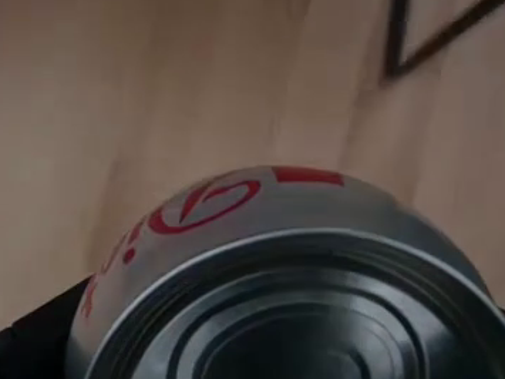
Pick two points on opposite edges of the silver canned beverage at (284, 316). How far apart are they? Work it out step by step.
Physical span ~ 6.4 cm
Edges: (77, 316), (501, 316)
Apparent span = 501 - 77 = 424 px
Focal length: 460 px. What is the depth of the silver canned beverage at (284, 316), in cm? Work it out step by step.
Distance from the camera = focal length * physical span / apparent span = 460 * 6.4 / 424 = 6.9 cm
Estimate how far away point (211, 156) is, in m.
0.29
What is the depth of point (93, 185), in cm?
28.2
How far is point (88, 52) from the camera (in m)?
0.28
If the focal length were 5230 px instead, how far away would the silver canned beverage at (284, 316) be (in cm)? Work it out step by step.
Distance from the camera = focal length * physical span / apparent span = 5230 * 6.4 / 424 = 78.9 cm
